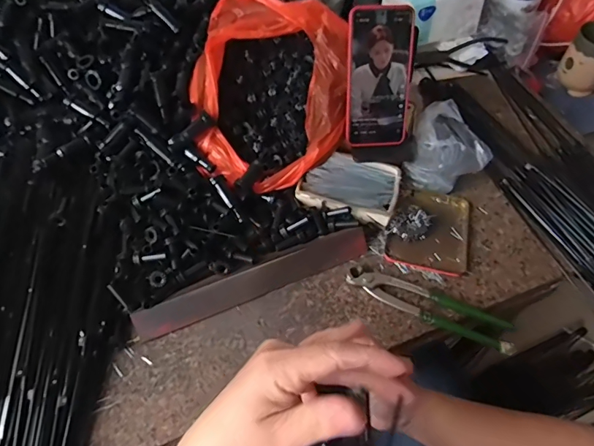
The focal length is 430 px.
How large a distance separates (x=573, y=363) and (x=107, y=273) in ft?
4.237

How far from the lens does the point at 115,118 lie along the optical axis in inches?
21.37

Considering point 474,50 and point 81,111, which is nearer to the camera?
point 81,111

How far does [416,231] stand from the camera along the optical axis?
21.72 inches

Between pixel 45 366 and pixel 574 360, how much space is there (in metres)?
1.341

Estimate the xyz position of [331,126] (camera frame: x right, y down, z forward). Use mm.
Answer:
(44, -124, 554)

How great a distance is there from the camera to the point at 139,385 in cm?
45.4

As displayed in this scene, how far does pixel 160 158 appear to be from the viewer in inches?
21.74

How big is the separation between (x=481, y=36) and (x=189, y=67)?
49.9 centimetres

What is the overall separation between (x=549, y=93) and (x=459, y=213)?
1.359ft

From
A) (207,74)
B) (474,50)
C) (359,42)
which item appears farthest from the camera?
(474,50)

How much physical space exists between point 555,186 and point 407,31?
295mm

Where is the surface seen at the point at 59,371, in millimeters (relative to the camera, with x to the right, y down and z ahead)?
(-235, 147, 427)

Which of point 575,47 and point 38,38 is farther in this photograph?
point 575,47

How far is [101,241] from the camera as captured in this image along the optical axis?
0.508 meters

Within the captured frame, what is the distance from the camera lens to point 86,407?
436 millimetres

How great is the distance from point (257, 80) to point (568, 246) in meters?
0.466

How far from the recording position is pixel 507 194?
0.602m

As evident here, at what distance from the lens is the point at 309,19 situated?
21.67 inches

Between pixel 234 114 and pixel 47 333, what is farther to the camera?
pixel 234 114

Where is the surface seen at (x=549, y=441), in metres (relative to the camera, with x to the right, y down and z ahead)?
(0.221, 0.191, 0.378)

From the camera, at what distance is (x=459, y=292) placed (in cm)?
52.3

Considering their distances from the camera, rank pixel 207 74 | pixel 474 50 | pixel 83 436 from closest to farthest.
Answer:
pixel 83 436
pixel 207 74
pixel 474 50
